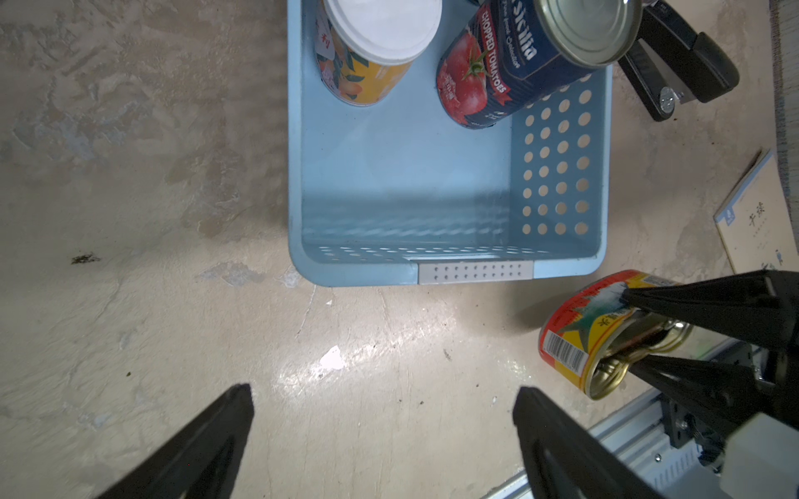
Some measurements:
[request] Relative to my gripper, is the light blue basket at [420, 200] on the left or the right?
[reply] It's right for the light blue basket at [420, 200].
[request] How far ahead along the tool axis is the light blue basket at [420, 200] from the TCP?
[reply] 16.3cm or so.
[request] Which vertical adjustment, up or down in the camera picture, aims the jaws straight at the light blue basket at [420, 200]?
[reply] Up, in the camera frame.
